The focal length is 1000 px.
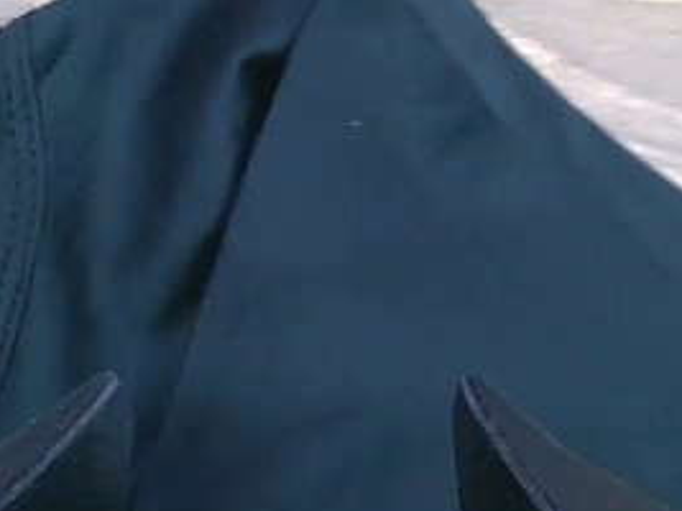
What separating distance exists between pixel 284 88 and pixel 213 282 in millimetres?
42

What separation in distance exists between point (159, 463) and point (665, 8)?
0.548 feet

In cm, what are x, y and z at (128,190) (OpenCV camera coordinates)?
(-4.3, -1.3, 20.5)

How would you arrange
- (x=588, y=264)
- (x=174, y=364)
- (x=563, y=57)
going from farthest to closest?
(x=563, y=57) → (x=588, y=264) → (x=174, y=364)

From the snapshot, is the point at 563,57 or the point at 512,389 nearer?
the point at 512,389

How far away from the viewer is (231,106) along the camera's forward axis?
206 mm

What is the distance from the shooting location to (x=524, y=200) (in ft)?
0.717

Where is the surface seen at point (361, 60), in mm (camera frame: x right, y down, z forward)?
(4, -40, 207)

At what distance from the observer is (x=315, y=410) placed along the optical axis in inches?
8.05

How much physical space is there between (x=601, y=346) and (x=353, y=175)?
6.9cm

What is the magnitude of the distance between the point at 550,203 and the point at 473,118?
26mm

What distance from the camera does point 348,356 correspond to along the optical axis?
20.7 centimetres

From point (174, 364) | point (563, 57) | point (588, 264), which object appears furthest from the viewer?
point (563, 57)

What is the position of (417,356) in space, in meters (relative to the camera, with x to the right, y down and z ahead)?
(0.016, 0.021, 0.211)

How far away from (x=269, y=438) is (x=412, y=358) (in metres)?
0.034

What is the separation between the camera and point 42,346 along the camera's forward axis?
0.197 metres

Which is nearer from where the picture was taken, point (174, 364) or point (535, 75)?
point (174, 364)

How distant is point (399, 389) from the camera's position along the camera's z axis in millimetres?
209

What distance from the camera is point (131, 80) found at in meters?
0.206

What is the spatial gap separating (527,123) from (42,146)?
0.338 ft

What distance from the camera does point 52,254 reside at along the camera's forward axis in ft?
0.655

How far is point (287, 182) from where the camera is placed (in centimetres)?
20.4

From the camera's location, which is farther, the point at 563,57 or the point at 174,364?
the point at 563,57
